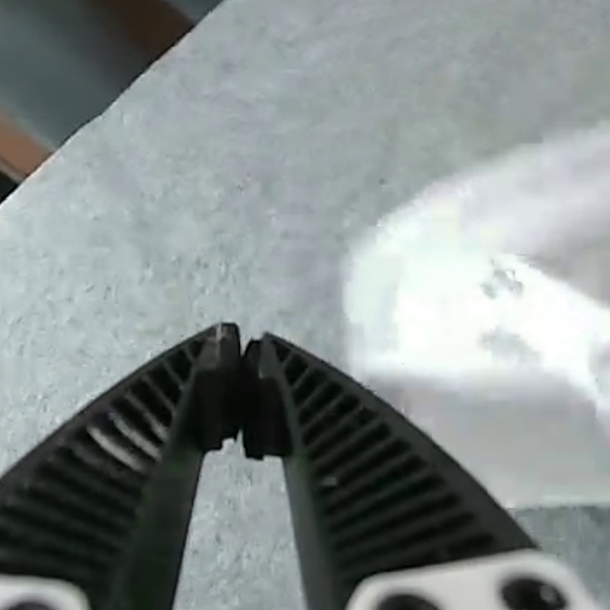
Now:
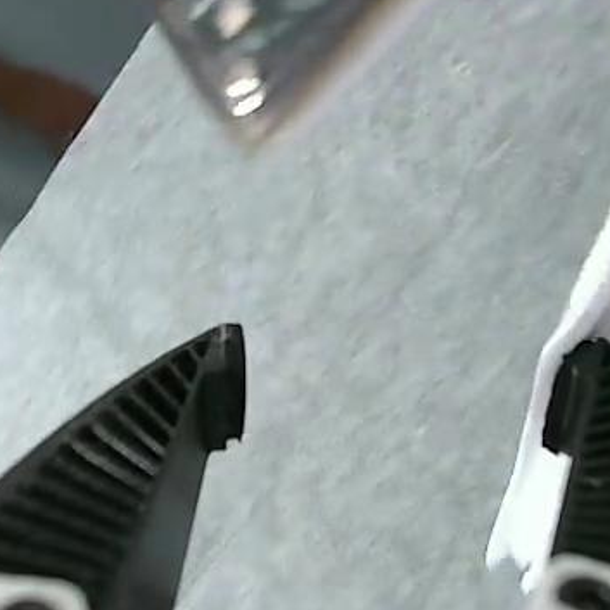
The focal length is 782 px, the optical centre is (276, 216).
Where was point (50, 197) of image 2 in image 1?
[122, 106]
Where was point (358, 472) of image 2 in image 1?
hidden
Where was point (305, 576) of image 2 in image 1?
[262, 521]
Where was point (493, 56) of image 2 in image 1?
[596, 70]
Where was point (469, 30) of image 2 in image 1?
[578, 39]
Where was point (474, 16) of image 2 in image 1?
[588, 27]
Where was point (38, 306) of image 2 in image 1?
[82, 204]
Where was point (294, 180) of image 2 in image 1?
[360, 145]
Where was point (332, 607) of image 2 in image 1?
[280, 558]
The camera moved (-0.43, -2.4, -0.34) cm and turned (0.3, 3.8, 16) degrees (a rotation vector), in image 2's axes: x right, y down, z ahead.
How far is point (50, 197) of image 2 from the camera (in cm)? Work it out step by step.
Match in image 1: (122, 106)
Lens distortion: small
Corrected for the turn = (122, 106) rotated by (-0.3, -3.8, -16) degrees = (44, 163)
Disparity in y = 163 − 197 = -34 px
Pixels from centre = 163 − 216 = -53 px
Depth = (focal length × move down − pixels from centre × move ahead) / disparity = (782 × (-2.4) − (-53) × (-0.34)) / (-34) = (-1876.8 − 18.02) / (-34) = -1894.82 / (-34) = 55.7 cm
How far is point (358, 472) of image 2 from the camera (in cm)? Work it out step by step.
Match in image 1: hidden, so can't triangulate
Depth by eye ≈ 35.8 cm
